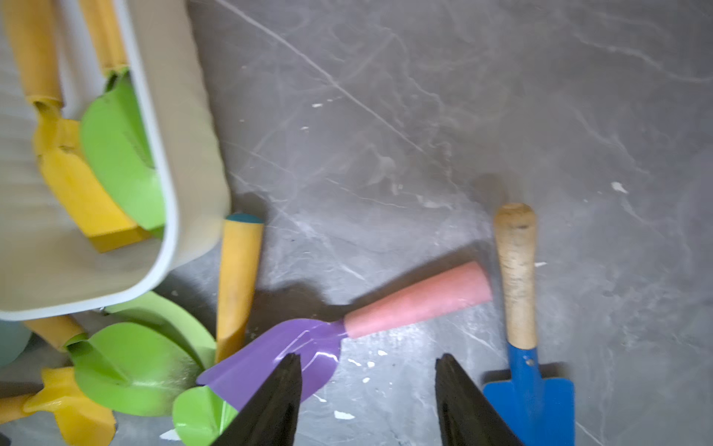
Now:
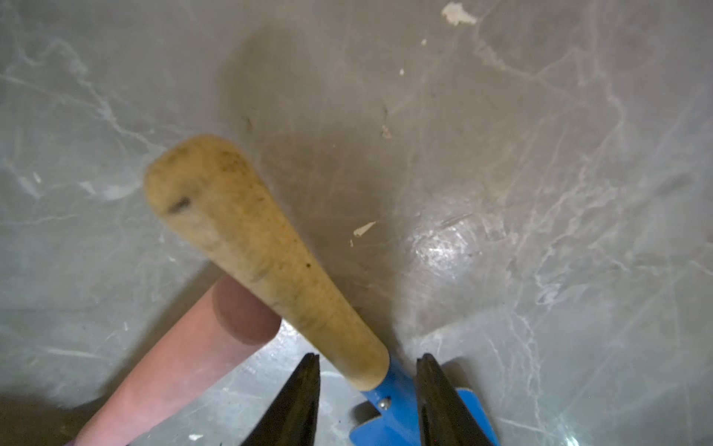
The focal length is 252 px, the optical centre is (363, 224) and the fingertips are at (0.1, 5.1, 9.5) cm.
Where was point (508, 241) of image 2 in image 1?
[613, 299]
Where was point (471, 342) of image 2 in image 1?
[574, 354]
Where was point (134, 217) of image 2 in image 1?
[431, 218]
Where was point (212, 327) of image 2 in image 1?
[479, 280]
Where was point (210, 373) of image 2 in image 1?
[462, 304]
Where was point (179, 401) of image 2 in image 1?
[433, 314]
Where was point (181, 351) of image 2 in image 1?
[454, 286]
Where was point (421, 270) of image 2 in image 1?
[561, 298]
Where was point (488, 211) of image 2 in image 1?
[607, 278]
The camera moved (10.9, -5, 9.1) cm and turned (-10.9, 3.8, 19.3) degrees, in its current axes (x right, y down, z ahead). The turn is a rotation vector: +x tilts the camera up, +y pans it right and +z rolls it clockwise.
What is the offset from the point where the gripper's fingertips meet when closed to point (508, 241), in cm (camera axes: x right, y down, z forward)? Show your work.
Match in image 1: (613, 299)
Lens distortion: small
Without the rotation = (613, 299) rotated by (10.9, -3.8, -19.3) degrees = (583, 170)
Parallax in x = 583 - 508 = 75 px
Pixels from centre = 583 - 363 = 220 px
Depth = (focal length × move right - pixels from centre × move ahead) / parallax = (252 × 10.9 - 220 × 9.1) / 75 = (2746.8 - 2002) / 75 = 744.8 / 75 = 9.9 cm
Right of the camera = (x - centre x) × depth / focal length = (508 - 363) × 9.9 / 252 = 5.7 cm
Down from the camera = (y - centre y) × depth / focal length = (241 - 224) × 9.9 / 252 = 0.7 cm
From the fingertips = (right, down, depth) - fingertips = (5.7, 0.7, 9.9) - (0.1, 5.1, 9.5) = (5.6, -4.4, 0.4) cm
Between the fingers? no
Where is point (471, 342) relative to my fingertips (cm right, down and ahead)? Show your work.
Match in image 1: (574, 354)
Lens distortion: small
Without the rotation = (574, 354) rotated by (10.9, -3.8, -19.3) degrees = (558, 229)
Parallax in y = 229 - 342 = -113 px
Pixels from centre = 229 - 224 = 5 px
Depth = (focal length × move down - pixels from centre × move ahead) / parallax = (252 × (-5) - 5 × 9.1) / (-113) = (-1260 - 45.5) / (-113) = -1305.5 / (-113) = 11.6 cm
Right of the camera ≈ 5.0 cm
Down from the camera ≈ 5.1 cm
From the fingertips = (right, down, depth) - fingertips = (5.0, 5.1, 11.6) - (0.1, 5.1, 9.5) = (4.9, 0.0, 2.1) cm
Between the fingers? no
